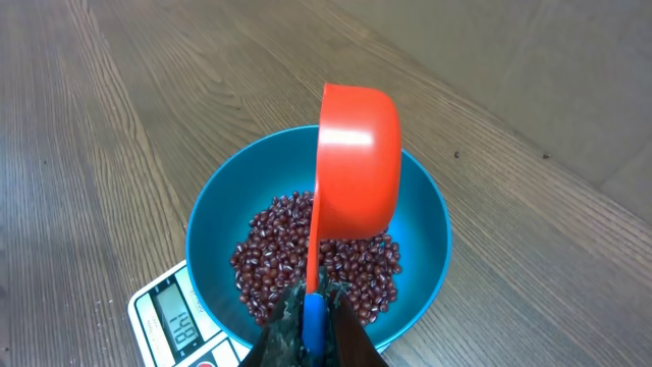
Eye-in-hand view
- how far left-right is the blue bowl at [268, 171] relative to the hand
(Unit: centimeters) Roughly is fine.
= 5 to the left
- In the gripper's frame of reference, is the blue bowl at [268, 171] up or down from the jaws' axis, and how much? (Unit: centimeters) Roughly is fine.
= 3 down
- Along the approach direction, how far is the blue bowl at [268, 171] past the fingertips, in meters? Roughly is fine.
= 0.18
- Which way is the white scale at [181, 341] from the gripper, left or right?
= left
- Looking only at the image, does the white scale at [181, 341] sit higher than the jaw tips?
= no
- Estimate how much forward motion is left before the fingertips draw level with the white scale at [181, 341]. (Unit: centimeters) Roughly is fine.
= 11
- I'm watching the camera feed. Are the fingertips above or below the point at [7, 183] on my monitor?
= below
